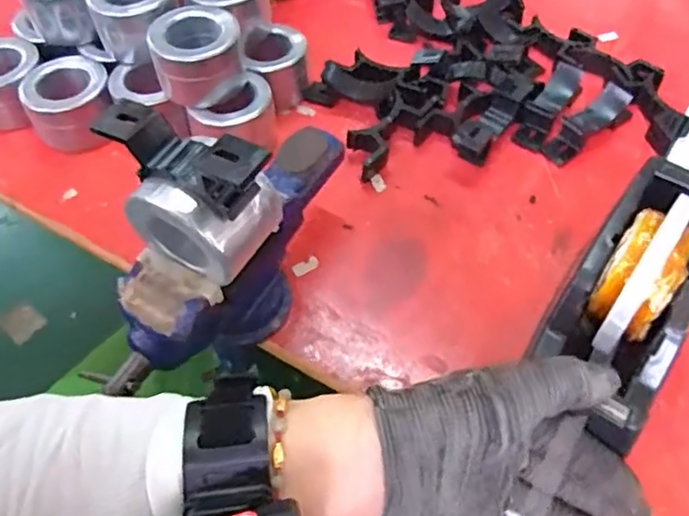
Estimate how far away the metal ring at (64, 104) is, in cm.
53.7
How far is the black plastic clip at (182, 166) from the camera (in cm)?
31.7
